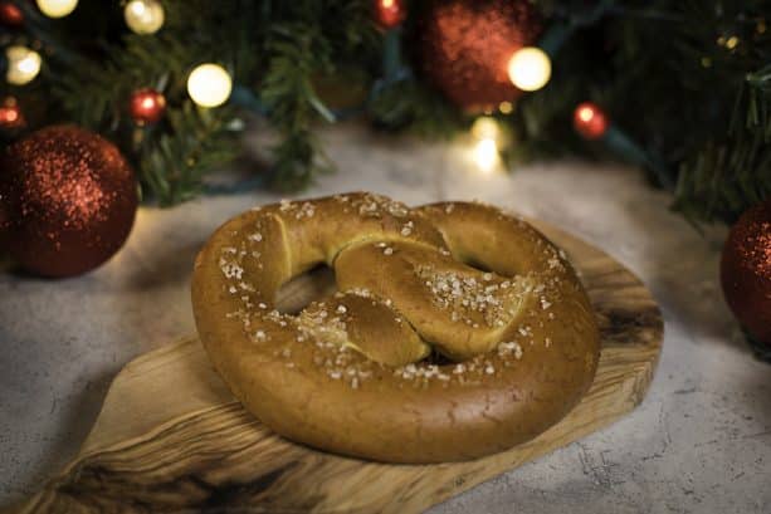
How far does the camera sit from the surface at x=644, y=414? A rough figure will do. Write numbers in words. five hundred nine millimetres
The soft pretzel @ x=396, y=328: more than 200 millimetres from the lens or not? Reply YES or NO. YES
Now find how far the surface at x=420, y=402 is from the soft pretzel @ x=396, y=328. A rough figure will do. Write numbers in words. forty millimetres
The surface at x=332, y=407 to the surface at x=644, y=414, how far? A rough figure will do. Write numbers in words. one hundred thirty-three millimetres
